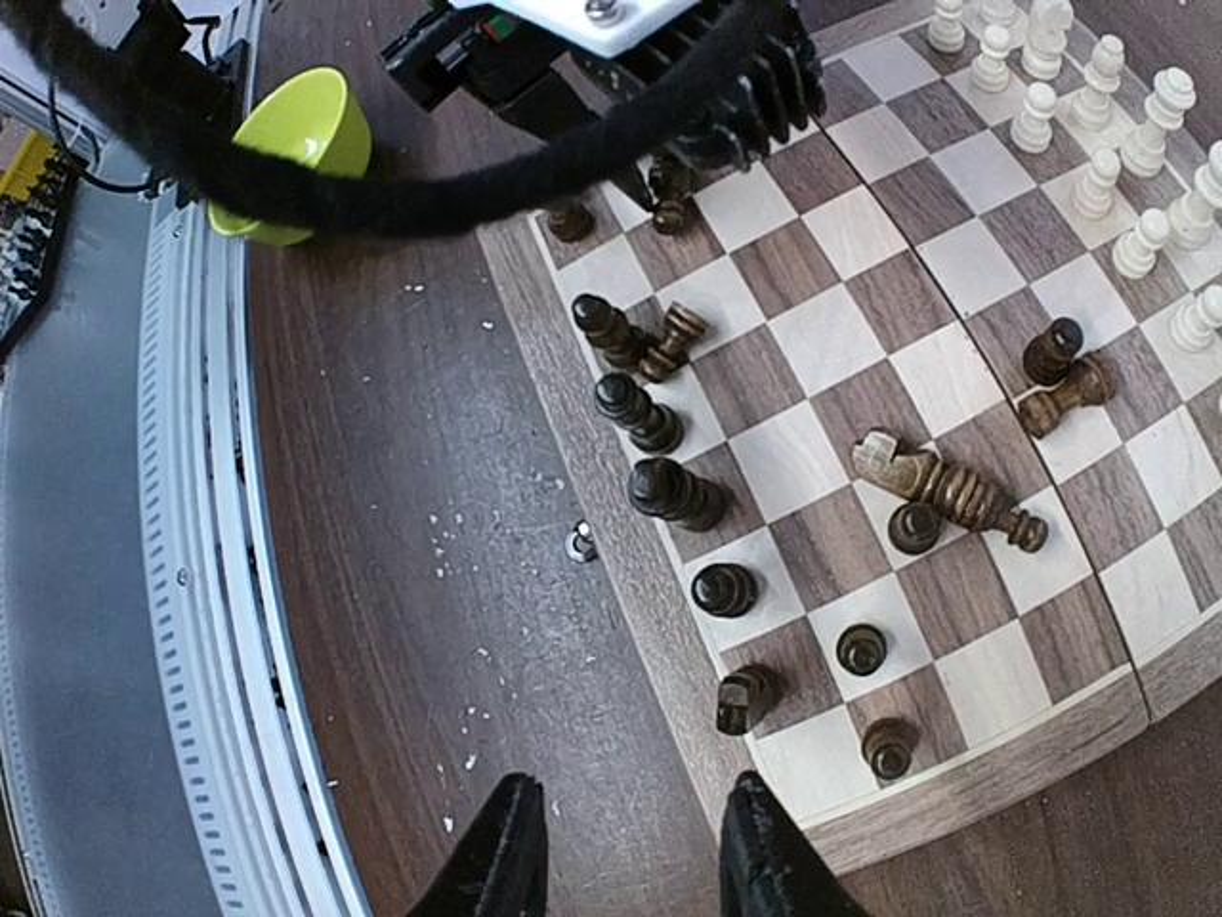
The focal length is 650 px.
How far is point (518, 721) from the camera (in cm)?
23.9
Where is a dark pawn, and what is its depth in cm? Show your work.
Position in the image: (663, 491)
Edges: (669, 520), (687, 470)
Span in pixels = sqrt((687 - 669)**2 + (520 - 470)**2) = 53 px
Actual span ~ 1.4 cm
Depth = focal length * actual span / span in pixels = 650 * 1.4 / 53 = 17.2 cm
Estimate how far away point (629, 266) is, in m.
0.236
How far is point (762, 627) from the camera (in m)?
0.193
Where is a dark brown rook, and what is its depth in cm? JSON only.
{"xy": [1093, 383], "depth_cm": 15.8}
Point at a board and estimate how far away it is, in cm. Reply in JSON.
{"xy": [875, 276], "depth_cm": 20.2}
